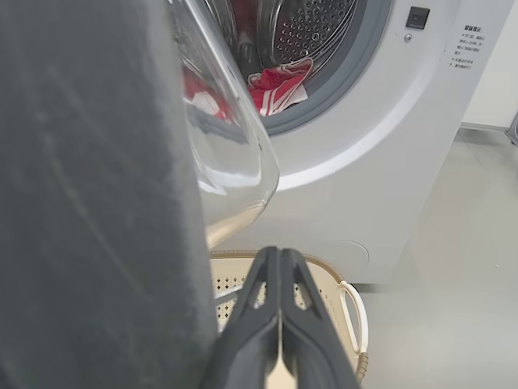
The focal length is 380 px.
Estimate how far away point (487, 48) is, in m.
0.414
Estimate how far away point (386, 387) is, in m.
0.580
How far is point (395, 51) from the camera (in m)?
0.431
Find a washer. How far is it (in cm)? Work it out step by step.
Position in the image: (360, 139)
Edges: (325, 61), (461, 119)
Size in the image = √((461 - 325)² + (119 - 61)²) = 148 px
True size ≈ 18.1 cm
Depth = focal length · true size / size in the image = 380 · 18.1 / 148 = 46.5 cm
